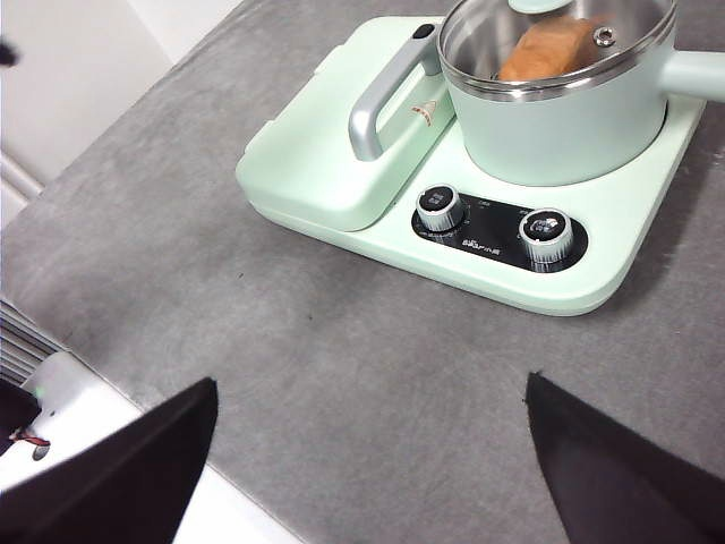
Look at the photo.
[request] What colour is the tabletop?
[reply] The tabletop is grey.
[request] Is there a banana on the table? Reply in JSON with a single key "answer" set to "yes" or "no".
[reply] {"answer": "no"}
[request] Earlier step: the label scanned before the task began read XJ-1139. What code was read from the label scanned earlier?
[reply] The label scanned earlier read XJ-1139.
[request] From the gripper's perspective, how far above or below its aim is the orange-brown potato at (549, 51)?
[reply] 0.084m up
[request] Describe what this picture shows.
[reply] A pale green electric cooker with two control knobs sits on a table, holding a lidded pot with an orange-brown item inside, with dark gripper fingers in the foreground.
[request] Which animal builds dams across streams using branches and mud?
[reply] The beaver
